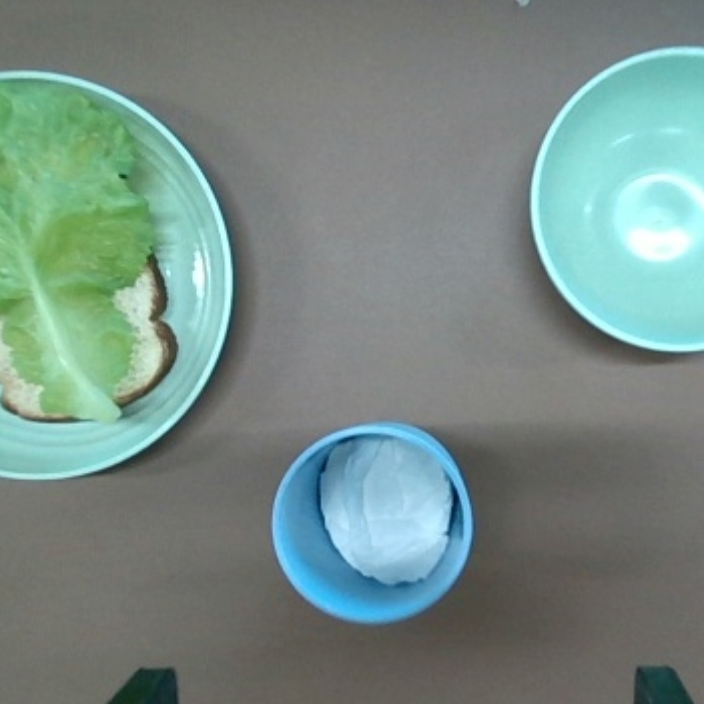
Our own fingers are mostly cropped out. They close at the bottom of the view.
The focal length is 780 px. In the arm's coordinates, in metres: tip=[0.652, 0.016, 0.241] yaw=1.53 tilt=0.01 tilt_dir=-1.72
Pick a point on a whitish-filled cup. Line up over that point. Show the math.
Whitish-filled cup: at (374, 522)
Going straight down, the gripper lands at: (441, 490)
Gap right in the picture ≈ -0.031 m
Gap up in the picture ≈ -0.015 m
Picture right, in the arm's axes = (cos(yaw), sin(yaw)) = (cos(1.53), sin(1.53)) = (0.041, 0.999)
Picture up, in the arm's axes = (-sin(yaw), cos(yaw)) = (-0.999, 0.041)
Move = gap right * picture right + gap up * picture up = -0.031 * (0.041, 0.999) + (-0.015) * (-0.999, 0.041) = (0.014, -0.032) m
Goal = tip + move = (0.652, 0.016) + (0.014, -0.032) = (0.666, -0.016) m
Length of the move = sqrt(0.014^2 + (-0.032)^2) = 0.035 m
Lined up before the move (within 0.02 m)? 0.035 >= 0.02, so no
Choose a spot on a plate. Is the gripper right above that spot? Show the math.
Plate: at (193, 263)
Going straight down, the gripper lands at: (441, 490)
Gap right in the picture ≈ -0.127 m
Gap up in the picture ≈ 0.109 m
Picture right, in the arm's axes = (cos(yaw), sin(yaw)) = (cos(1.53), sin(1.53)) = (0.041, 0.999)
Picture up, in the arm's axes = (-sin(yaw), cos(yaw)) = (-0.999, 0.041)
Move = gap right * picture right + gap up * picture up = -0.127 * (0.041, 0.999) + 0.109 * (-0.999, 0.041) = (-0.114, -0.122) m
Goal = tip + move = (0.652, 0.016) + (-0.114, -0.122) = (0.538, -0.106) m
Length of the move = sqrt((-0.114)^2 + (-0.122)^2) = 0.167 m
Lined up (within 0.02 m)? 0.167 >= 0.02, so no
